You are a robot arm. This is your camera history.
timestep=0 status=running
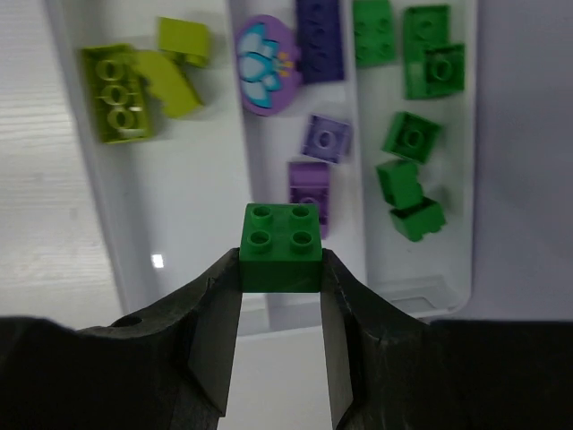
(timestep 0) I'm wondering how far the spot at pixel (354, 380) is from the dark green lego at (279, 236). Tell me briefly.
Best guess: 8.8 cm.
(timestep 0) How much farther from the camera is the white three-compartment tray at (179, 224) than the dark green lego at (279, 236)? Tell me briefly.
13.9 cm farther.
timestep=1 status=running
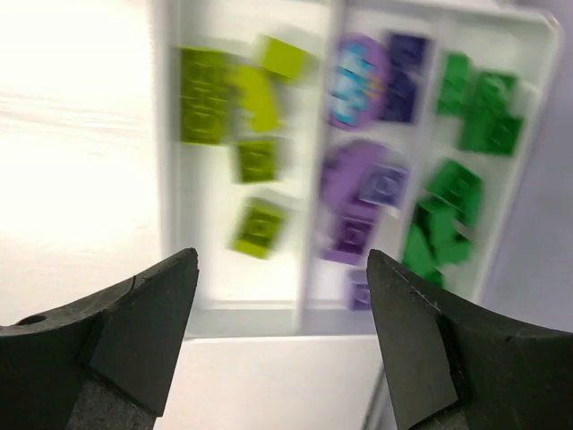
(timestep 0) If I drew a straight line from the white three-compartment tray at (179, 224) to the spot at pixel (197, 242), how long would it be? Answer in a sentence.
The distance is about 2.0 cm.
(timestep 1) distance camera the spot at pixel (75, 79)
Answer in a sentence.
That's 24.6 cm.
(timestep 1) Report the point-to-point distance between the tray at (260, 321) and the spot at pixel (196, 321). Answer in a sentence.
I'd say 5.5 cm.
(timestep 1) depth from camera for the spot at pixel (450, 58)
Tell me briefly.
25.9 cm.
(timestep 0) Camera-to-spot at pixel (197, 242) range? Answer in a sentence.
The camera is 29.0 cm from the spot at pixel (197, 242).
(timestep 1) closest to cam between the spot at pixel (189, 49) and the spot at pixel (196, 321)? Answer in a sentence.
The spot at pixel (189, 49) sits closer.
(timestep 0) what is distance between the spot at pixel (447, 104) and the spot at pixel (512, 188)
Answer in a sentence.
I get 8.7 cm.
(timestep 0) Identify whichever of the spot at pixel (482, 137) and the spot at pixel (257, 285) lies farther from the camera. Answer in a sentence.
The spot at pixel (482, 137), it's more distant.
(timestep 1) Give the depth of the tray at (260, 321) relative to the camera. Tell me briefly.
Roughly 31.4 cm from the viewpoint.
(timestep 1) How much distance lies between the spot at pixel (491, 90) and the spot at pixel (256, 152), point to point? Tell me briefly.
Just about 18.8 cm.
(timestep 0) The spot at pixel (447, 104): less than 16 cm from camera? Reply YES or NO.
NO
